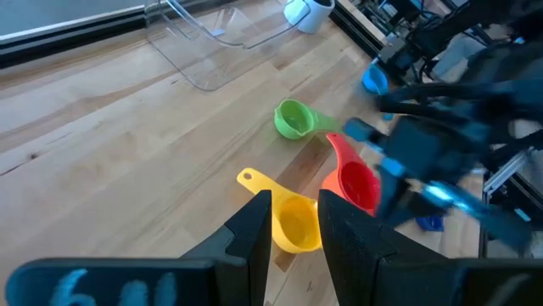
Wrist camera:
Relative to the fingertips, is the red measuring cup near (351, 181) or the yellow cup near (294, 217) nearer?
The yellow cup is the nearer one.
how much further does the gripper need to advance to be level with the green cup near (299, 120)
Still 36.9 cm.
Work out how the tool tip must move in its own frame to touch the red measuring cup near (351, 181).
Shift 10.5 cm right, 12.0 cm down and 27.3 cm forward.
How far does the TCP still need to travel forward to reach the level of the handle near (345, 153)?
30.1 cm or so.
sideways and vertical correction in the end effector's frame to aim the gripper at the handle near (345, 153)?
To line the gripper up with the handle near (345, 153) in its own frame, it should move 10.0 cm right and 8.5 cm down.
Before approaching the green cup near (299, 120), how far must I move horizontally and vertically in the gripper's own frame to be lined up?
Aligning the claw with the green cup near (299, 120) in the tool frame takes 3.3 cm right and 4.9 cm down.
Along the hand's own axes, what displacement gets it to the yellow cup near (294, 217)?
The fingertips will meet the yellow cup near (294, 217) after a gripper-frame move of 1.7 cm right, 14.1 cm down and 21.1 cm forward.
